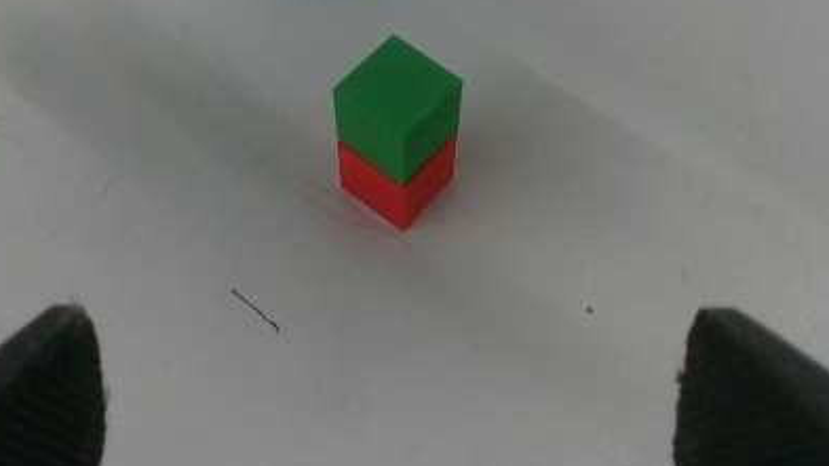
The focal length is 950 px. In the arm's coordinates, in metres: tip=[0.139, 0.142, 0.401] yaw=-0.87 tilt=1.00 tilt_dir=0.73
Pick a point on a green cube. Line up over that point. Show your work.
Green cube: pixel (397, 100)
Where the gripper would land: below the picture
Error right in the picture: about 0.009 m
Error up in the picture: about 0.253 m
Picture right, in the arm's axes = (cos(yaw), sin(yaw)) = (cos(-0.87), sin(-0.87)) = (0.645, -0.764)
Picture up, in the arm's axes = (-sin(yaw), cos(yaw)) = (0.764, 0.645)
Move = error right * picture right + error up * picture up = 0.009 * (0.645, -0.764) + 0.253 * (0.764, 0.645) = (0.199, 0.156) m
Target = tip + move = (0.139, 0.142) + (0.199, 0.156) = (0.338, 0.298) m
Length of the move = sqrt(0.199^2 + 0.156^2) = 0.253 m
Lined up to begin with (within 0.02 m)? 0.253 >= 0.02, so no
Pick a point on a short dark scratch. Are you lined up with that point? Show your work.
Short dark scratch: pixel (254, 306)
Where the gripper would land: below the picture
Error right in the picture: about -0.074 m
Error up in the picture: about 0.192 m
Picture right, in the arm's axes = (cos(yaw), sin(yaw)) = (cos(-0.87), sin(-0.87)) = (0.645, -0.764)
Picture up, in the arm's axes = (-sin(yaw), cos(yaw)) = (0.764, 0.645)
Move = error right * picture right + error up * picture up = -0.074 * (0.645, -0.764) + 0.192 * (0.764, 0.645) = (0.099, 0.180) m
Target = tip + move = (0.139, 0.142) + (0.099, 0.180) = (0.238, 0.322) m
Length of the move = sqrt(0.099^2 + 0.180^2) = 0.205 m
Lined up (within 0.02 m)? 0.205 >= 0.02, so no
